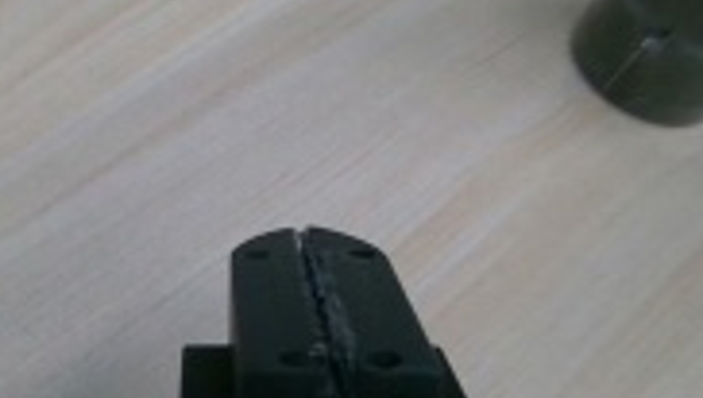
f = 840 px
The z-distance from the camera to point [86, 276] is 0.143 m.
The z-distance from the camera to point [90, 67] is 0.166 m.
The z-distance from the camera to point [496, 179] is 0.176 m.
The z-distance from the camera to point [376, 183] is 0.169 m.
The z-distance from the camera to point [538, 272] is 0.167 m.
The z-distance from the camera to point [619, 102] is 0.193 m.
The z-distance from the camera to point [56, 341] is 0.135 m.
